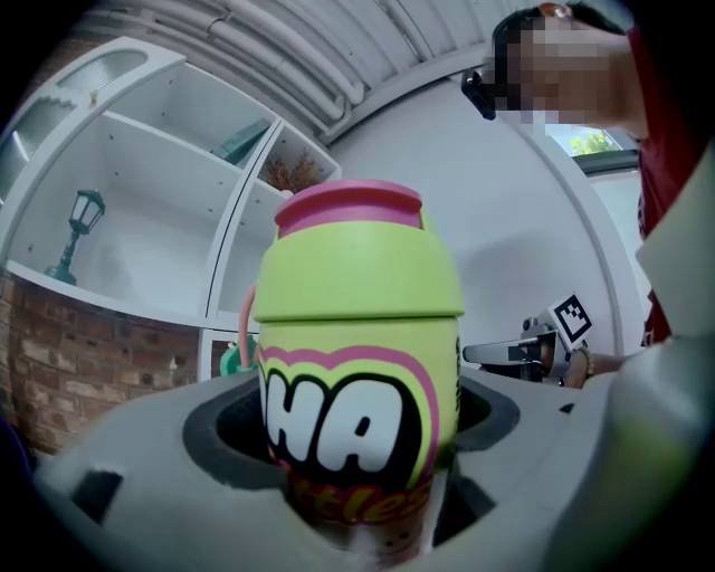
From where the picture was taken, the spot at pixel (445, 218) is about 21.1 inches away.
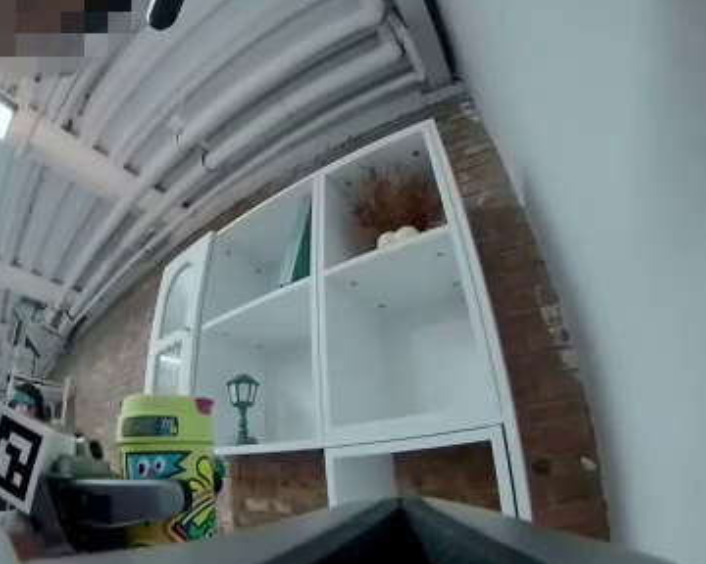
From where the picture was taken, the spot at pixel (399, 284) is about 25.2 inches away.
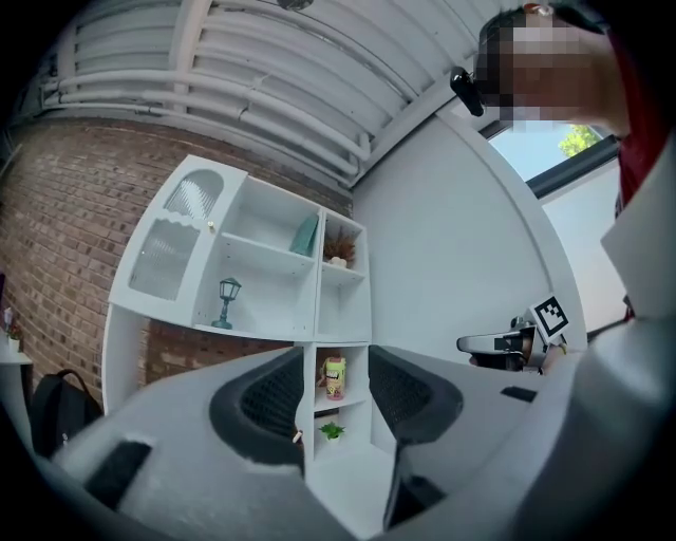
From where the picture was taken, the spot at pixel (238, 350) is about 25.6 inches away.
